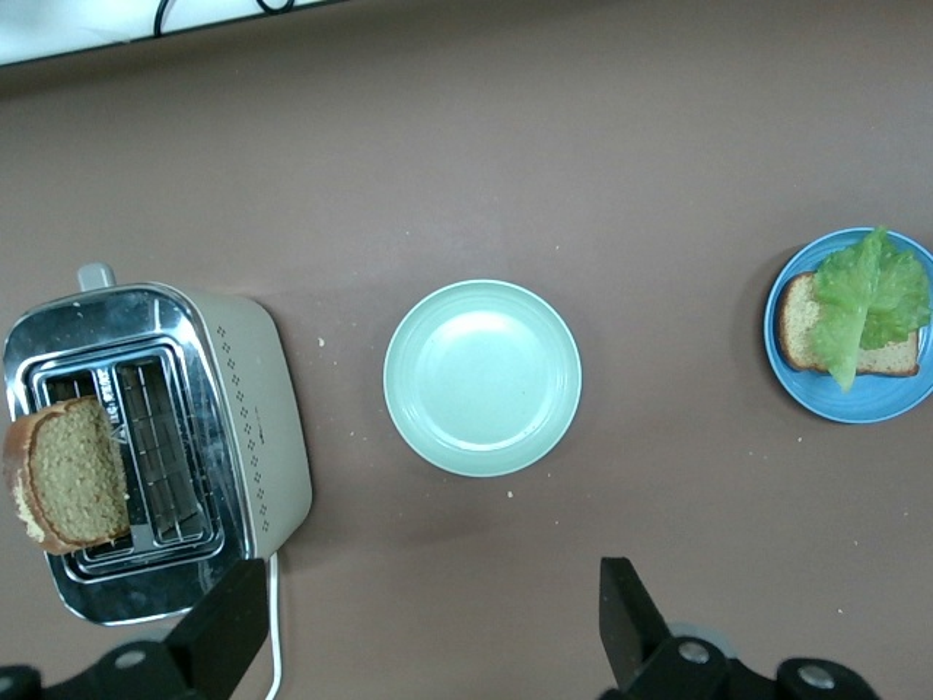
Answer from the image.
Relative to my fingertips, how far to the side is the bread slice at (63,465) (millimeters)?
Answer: 273 mm left
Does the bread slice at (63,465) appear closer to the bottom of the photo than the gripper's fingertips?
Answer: no
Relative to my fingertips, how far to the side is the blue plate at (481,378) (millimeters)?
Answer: 21 mm right
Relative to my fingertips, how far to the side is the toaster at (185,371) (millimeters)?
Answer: 197 mm left
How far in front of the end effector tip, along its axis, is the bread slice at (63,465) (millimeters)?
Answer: 222 mm
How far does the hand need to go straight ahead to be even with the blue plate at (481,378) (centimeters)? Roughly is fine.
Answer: 42 cm
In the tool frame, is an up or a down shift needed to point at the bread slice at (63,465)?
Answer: down
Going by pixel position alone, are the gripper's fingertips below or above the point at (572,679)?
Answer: above
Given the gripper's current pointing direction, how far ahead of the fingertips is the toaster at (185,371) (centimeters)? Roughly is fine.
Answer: 25 cm
